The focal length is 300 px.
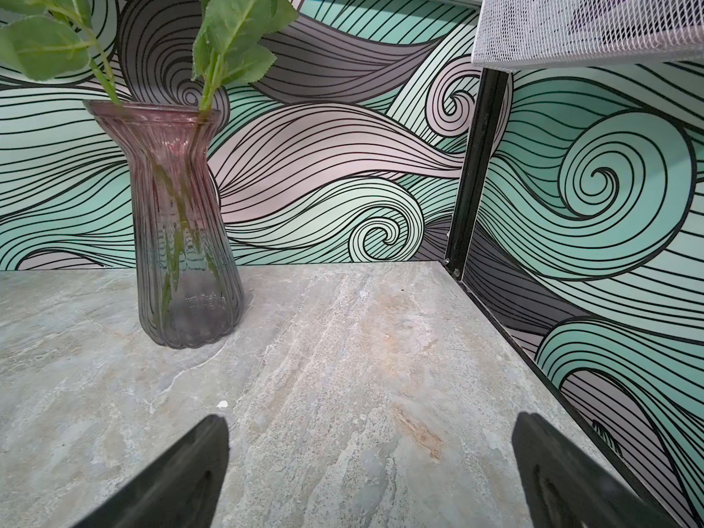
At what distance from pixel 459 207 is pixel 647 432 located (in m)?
0.369

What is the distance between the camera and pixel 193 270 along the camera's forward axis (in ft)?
0.987

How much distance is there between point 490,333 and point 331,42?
43.2 centimetres

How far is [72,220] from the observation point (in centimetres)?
46.1

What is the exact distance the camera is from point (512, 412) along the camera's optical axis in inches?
10.67

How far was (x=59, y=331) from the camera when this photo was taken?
0.328m

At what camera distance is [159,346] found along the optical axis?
0.319 meters

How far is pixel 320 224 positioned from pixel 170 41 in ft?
0.994

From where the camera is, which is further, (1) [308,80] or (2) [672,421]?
(1) [308,80]

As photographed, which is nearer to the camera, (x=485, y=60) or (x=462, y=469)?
(x=462, y=469)

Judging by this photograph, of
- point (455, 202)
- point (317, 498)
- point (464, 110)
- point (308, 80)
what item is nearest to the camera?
point (317, 498)

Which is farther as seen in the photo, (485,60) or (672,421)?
(485,60)

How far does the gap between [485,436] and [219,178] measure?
47.3cm

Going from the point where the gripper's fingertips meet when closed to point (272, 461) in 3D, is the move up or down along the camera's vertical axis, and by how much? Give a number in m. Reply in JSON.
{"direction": "down", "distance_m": 0.088}

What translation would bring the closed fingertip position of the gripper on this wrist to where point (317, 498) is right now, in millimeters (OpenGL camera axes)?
(-29, -102, -113)

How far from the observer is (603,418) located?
0.300 meters

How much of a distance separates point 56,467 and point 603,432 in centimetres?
47.8

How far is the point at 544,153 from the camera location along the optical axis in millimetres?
360

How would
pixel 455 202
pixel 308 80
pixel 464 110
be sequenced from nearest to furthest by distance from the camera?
pixel 308 80 → pixel 464 110 → pixel 455 202

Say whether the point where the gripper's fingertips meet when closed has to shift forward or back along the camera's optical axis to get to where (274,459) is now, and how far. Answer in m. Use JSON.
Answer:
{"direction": "forward", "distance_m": 0.133}

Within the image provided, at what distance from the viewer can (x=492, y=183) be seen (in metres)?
0.472

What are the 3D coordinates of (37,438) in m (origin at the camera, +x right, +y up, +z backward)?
(-0.233, -0.121, -0.235)

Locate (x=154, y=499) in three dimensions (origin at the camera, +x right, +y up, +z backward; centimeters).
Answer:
(-4.6, -5.2, -7.3)

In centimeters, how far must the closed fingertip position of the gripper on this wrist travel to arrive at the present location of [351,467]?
16.1

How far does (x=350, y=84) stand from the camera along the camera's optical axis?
0.447m

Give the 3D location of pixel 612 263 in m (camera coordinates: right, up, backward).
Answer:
(0.260, 0.001, -0.282)

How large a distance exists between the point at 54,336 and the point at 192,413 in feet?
0.628
